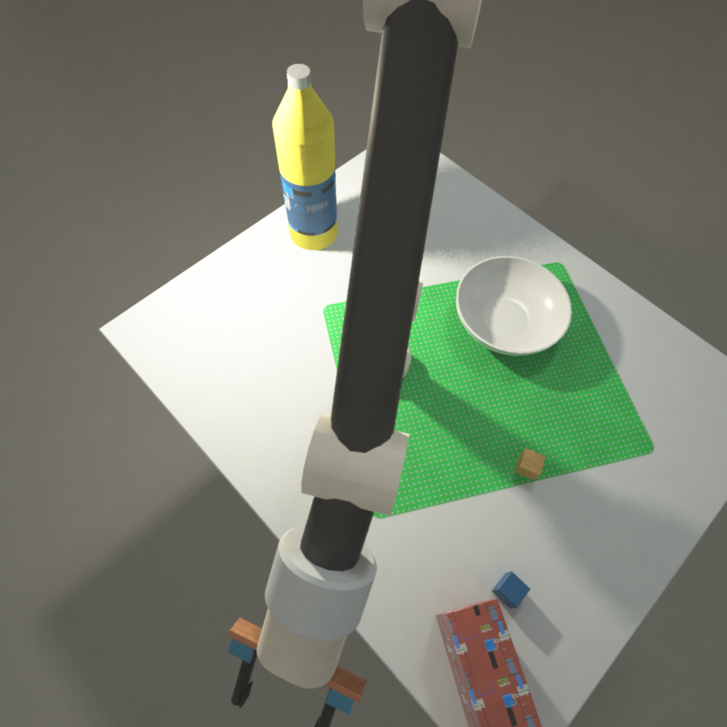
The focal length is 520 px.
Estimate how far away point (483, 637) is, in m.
0.589
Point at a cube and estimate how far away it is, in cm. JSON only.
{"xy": [511, 589], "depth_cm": 66.6}
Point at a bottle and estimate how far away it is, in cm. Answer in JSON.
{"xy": [307, 162], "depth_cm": 76.0}
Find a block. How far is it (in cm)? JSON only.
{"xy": [530, 464], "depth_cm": 74.1}
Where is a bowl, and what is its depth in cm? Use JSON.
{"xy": [513, 305], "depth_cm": 89.0}
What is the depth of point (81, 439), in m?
1.662
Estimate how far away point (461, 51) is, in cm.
258.7
